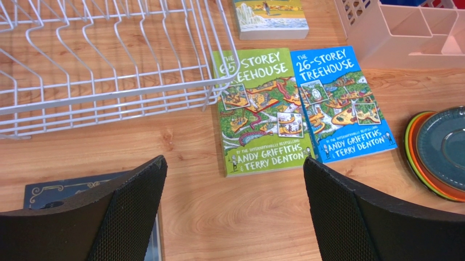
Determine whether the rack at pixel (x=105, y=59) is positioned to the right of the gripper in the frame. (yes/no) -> no
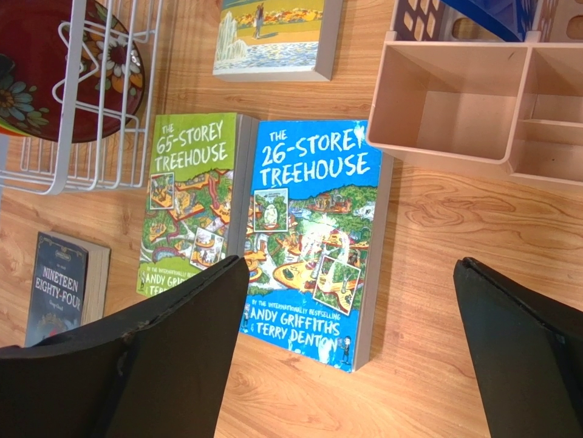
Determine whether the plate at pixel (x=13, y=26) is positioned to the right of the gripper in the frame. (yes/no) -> no
